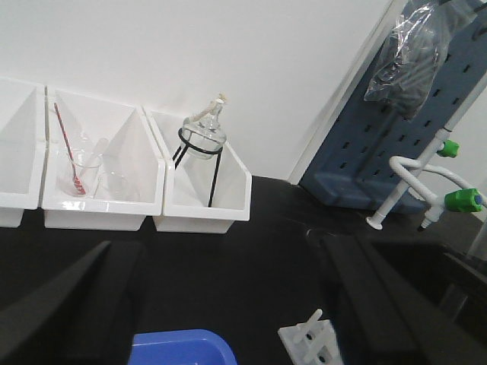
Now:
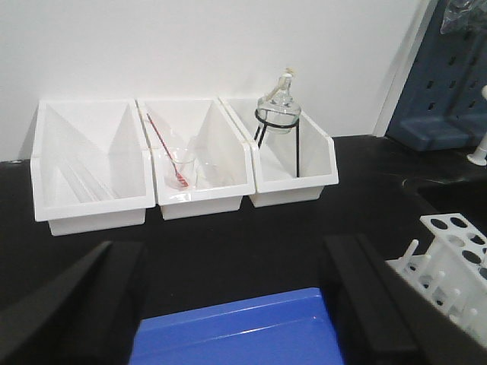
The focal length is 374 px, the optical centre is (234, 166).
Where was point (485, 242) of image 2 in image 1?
hidden
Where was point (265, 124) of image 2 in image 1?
[187, 145]
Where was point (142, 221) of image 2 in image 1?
[16, 224]
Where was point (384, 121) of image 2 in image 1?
[300, 170]
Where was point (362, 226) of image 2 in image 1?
[263, 270]
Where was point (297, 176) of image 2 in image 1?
[209, 205]
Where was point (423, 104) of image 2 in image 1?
[336, 162]
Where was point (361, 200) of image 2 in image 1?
[266, 242]
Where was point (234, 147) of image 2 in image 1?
[148, 162]
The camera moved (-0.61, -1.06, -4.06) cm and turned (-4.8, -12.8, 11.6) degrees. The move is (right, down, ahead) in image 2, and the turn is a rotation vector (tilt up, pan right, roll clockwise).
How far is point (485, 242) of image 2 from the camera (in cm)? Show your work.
Match in image 1: hidden, so can't triangulate
Estimated depth ≈ 49.8 cm
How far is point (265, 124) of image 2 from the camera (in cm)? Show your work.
Match in image 1: (187, 145)
Lens distortion: small
Corrected for the turn = (187, 145) rotated by (4.8, 12.8, -11.6) degrees = (264, 115)
Shift in y = 115 − 124 = -9 px, too small to triangulate
Estimated depth ≈ 64.0 cm
